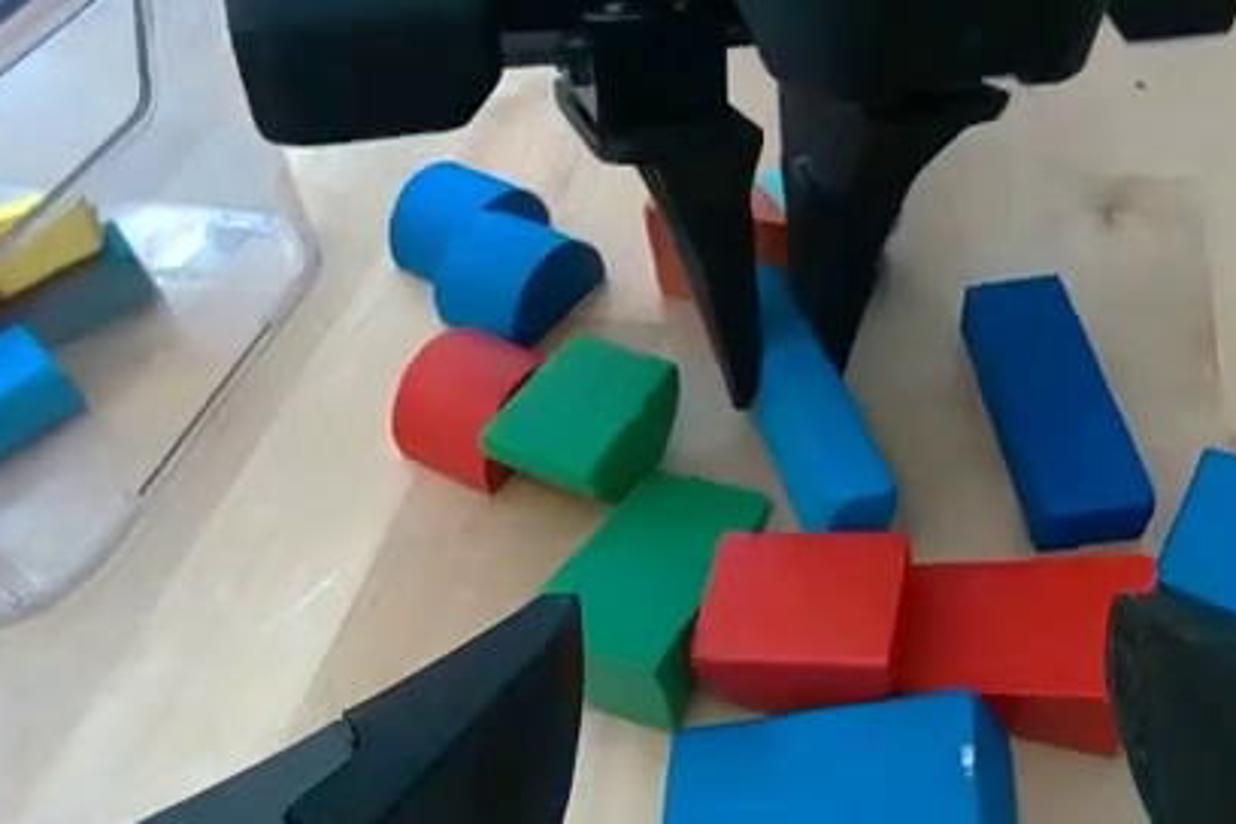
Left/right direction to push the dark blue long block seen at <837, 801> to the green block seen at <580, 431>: left.
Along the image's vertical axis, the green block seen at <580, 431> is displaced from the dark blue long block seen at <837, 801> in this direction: up.
